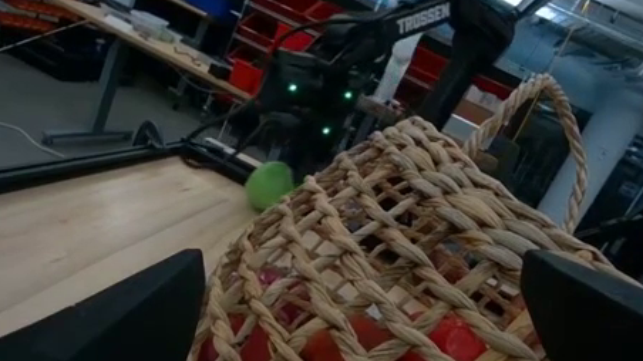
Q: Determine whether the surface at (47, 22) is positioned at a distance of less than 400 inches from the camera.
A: yes
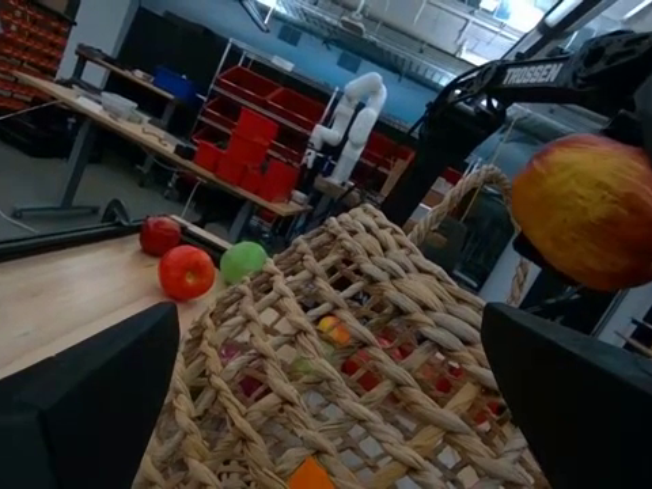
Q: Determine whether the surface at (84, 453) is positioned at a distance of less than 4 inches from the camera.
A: yes
